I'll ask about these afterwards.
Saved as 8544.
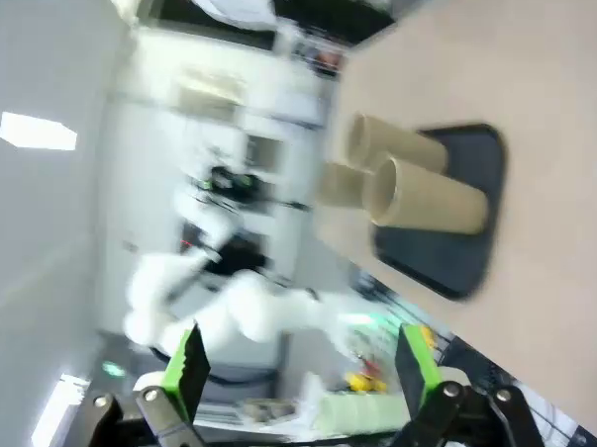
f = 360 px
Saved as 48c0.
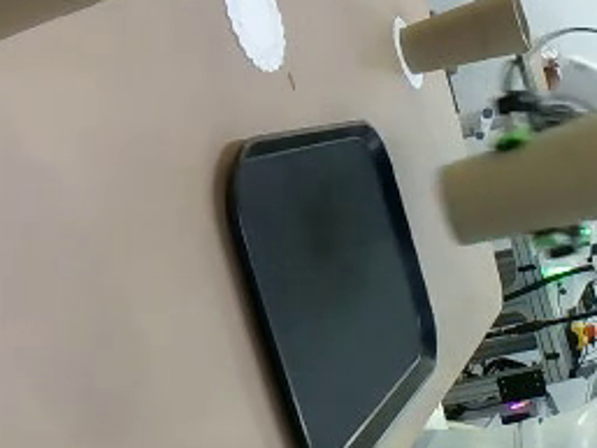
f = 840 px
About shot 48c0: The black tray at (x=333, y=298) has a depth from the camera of 0.69 m.
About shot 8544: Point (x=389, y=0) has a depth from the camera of 2.60 m.
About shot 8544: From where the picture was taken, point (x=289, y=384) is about 4.05 m away.
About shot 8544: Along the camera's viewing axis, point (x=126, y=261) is 3.95 m out.
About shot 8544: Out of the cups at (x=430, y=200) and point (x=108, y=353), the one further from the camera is point (x=108, y=353).
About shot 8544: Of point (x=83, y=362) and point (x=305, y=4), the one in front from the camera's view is point (x=305, y=4).
